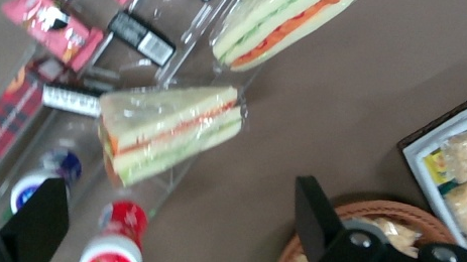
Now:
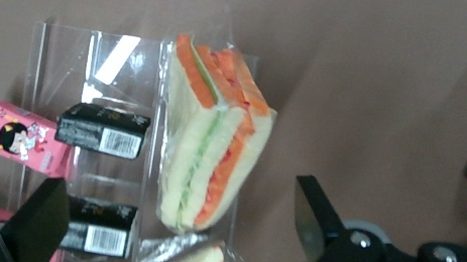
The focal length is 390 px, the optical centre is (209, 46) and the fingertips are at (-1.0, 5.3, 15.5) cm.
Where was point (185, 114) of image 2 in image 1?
out of view
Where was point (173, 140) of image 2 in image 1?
out of view
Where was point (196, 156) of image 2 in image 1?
[285, 3]
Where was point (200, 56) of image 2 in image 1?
out of view
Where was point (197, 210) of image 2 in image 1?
[245, 51]
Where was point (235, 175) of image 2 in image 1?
[294, 34]
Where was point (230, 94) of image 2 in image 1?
out of view
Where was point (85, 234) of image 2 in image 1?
[143, 37]
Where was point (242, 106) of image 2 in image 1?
out of view
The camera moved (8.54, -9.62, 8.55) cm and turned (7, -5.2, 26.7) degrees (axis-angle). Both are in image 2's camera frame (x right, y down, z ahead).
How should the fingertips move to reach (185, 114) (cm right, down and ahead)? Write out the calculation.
In image 1: out of view, so can't triangulate
Depth by eye ≈ 23.9 cm
Right of the camera = (x - centre x) * depth / focal length = (185 - 209) * 23.9 / 390 = -1.5 cm
Down from the camera = (y - centre y) * depth / focal length = (114 - 46) * 23.9 / 390 = 4.2 cm
From the fingertips = (right, down, depth) - fingertips = (-1.5, 4.2, 23.9) - (-1.0, 5.3, 15.5) = (-0.5, -1.1, 8.4) cm
Between the fingers? no
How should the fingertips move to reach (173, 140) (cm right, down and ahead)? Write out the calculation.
In image 1: out of view, so can't triangulate
Depth by eye ≈ 25.6 cm
Right of the camera = (x - centre x) * depth / focal length = (173 - 209) * 25.6 / 390 = -2.4 cm
Down from the camera = (y - centre y) * depth / focal length = (140 - 46) * 25.6 / 390 = 6.2 cm
From the fingertips = (right, down, depth) - fingertips = (-2.4, 6.2, 25.6) - (-1.0, 5.3, 15.5) = (-1.4, 0.9, 10.1) cm
Between the fingers? no
